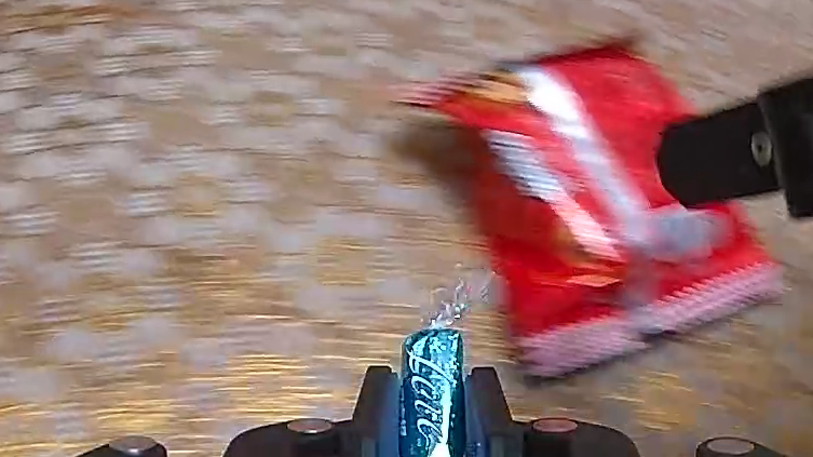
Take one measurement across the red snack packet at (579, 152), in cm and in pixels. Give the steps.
Real span: about 9.3 cm
Edge pixels: (538, 54), (656, 335)
Apparent span = sqrt((656 - 538)^2 + (335 - 54)^2) = 305 px
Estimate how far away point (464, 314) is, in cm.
22.0
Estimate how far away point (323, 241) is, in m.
0.23
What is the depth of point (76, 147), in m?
0.23
